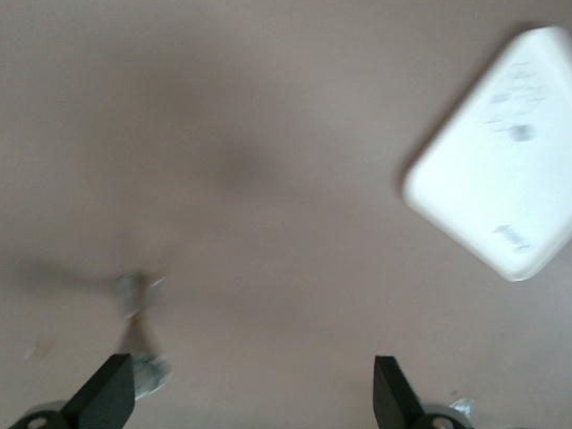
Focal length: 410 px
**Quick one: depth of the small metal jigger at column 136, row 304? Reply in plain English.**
I'd estimate 42.1 cm.

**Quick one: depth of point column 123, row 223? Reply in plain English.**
I'd estimate 37.7 cm.

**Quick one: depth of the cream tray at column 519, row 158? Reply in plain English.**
I'd estimate 49.7 cm.

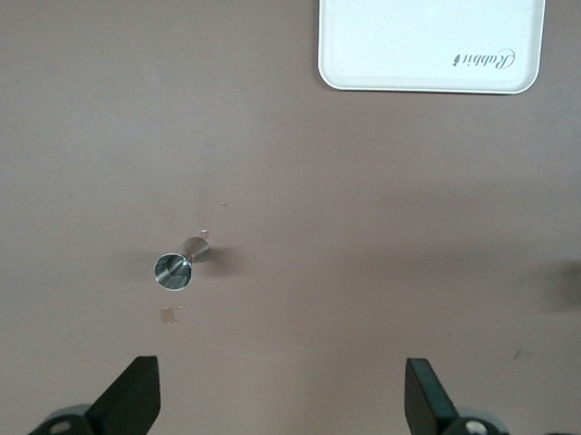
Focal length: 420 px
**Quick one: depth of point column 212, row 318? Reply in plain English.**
I'd estimate 65.2 cm.

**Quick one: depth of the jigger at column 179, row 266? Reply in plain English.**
I'd estimate 53.8 cm.

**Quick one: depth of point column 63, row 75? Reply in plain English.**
I'd estimate 60.4 cm.

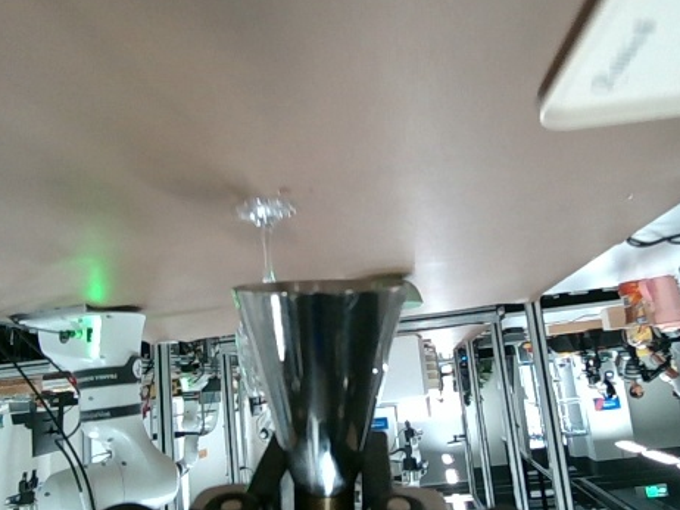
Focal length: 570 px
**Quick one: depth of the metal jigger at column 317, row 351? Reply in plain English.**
I'd estimate 12.8 cm.

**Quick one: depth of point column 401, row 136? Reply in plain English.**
I'd estimate 46.9 cm.

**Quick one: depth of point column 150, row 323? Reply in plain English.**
I'd estimate 135.9 cm.

